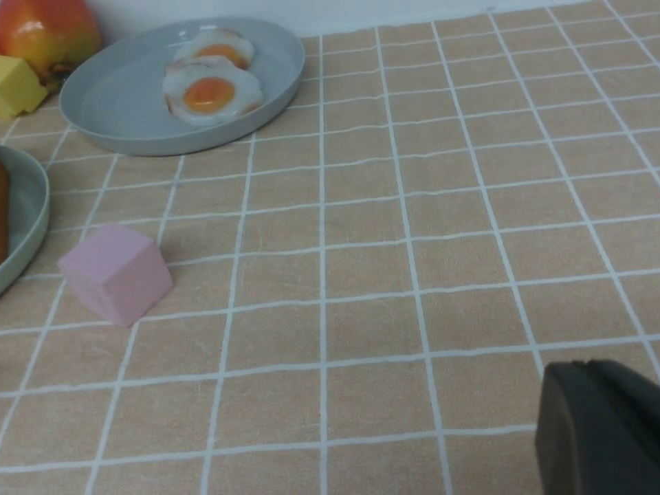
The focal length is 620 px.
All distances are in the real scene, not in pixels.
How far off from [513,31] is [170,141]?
28.9 cm

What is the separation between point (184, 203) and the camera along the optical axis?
1.290 feet

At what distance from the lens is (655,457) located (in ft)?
0.277

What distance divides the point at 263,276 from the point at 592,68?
290mm

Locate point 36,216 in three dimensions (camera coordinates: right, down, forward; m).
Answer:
(-0.181, -0.019, 0.389)

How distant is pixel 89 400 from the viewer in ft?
0.950

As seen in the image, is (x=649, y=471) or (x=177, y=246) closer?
(x=649, y=471)

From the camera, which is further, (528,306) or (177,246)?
(177,246)

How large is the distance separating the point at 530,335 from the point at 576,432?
0.203 metres

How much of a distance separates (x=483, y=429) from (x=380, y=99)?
0.900ft

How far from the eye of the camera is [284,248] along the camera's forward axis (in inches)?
13.78

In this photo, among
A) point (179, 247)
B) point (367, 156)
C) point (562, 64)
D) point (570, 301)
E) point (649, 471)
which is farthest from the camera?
point (562, 64)

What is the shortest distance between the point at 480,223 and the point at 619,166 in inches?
3.70

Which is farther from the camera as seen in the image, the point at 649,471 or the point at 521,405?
the point at 521,405

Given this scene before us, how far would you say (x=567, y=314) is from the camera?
290 mm

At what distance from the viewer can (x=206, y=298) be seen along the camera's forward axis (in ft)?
1.079

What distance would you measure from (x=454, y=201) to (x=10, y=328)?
25.2 centimetres

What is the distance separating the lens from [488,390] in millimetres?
265

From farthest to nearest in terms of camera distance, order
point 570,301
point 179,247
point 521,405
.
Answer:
point 179,247 → point 570,301 → point 521,405

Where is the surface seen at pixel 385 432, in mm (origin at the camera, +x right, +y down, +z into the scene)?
(23, 77, 257)

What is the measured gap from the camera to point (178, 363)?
0.981 feet

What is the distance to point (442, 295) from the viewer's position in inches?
12.16

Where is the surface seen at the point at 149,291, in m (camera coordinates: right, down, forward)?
(-0.093, 0.023, 0.322)
